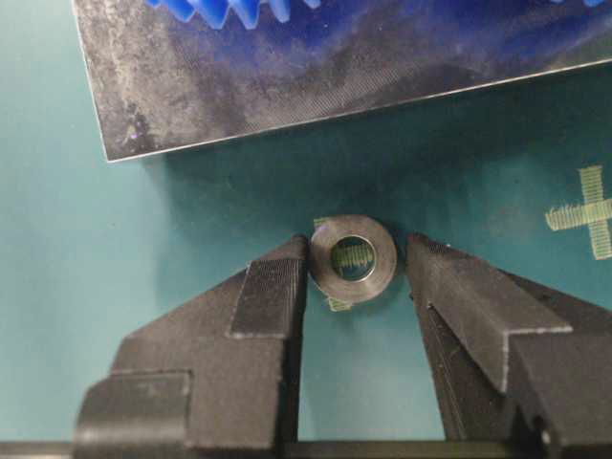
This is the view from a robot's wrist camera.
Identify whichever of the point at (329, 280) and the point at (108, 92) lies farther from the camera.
The point at (329, 280)

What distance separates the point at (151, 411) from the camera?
7.7 centimetres

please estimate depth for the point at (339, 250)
18.0 centimetres

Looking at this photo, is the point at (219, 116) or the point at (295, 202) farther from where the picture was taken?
The point at (295, 202)

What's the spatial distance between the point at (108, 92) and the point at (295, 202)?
5.6 centimetres

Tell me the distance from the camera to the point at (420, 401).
17.8 centimetres

